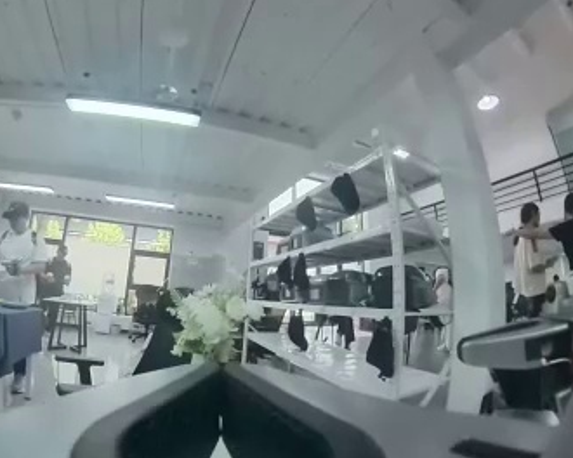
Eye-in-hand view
what depth is point (235, 141) at 3.11m
the camera and point (375, 283) more than 1m apart? Yes
I want the one farther from the camera, point (110, 328) or point (158, 113). Point (110, 328)
Where along the depth axis is point (370, 75), counting from the camera? 2.19m
What's the depth to point (70, 212)? 3.69m
I need the actual distance from point (375, 283) to point (110, 328), not the on-screen one. 4.84m
Find the real distance, not the image one, between point (393, 356) and point (370, 75). 2.20m
